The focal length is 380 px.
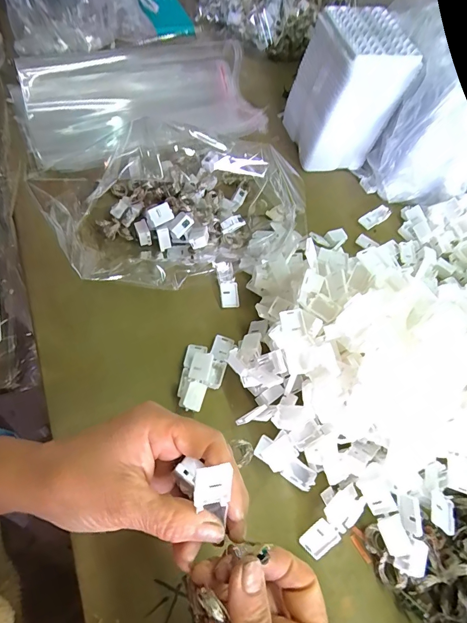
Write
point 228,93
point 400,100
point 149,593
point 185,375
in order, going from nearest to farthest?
point 149,593 → point 185,375 → point 400,100 → point 228,93

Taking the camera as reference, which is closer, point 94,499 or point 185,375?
point 94,499

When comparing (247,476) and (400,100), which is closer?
(247,476)

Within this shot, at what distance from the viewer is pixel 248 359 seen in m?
0.36

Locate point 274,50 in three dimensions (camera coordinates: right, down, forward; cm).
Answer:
(7.4, -48.0, 70.6)

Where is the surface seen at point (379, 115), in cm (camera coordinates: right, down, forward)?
(18.9, -25.7, 51.3)

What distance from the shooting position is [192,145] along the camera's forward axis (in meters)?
0.51

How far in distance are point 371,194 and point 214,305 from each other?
0.32 metres

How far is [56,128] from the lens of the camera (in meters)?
0.49

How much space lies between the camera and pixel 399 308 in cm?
33.6

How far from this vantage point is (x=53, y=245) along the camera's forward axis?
382 millimetres

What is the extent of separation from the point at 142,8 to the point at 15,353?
2.088ft

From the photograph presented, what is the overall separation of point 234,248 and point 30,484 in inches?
12.19

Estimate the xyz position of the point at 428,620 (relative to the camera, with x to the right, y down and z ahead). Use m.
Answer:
(0.145, 0.231, 0.296)

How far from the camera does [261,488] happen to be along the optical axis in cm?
31.9

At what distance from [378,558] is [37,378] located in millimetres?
347

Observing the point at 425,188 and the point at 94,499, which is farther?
the point at 425,188

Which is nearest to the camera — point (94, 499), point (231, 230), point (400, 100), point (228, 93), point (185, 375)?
point (94, 499)

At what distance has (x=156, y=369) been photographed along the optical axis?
35.5 cm

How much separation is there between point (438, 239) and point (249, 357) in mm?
325

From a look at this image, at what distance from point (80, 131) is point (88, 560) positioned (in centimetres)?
49.7

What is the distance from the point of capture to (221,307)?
40.8 cm

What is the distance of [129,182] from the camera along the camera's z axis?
469 mm
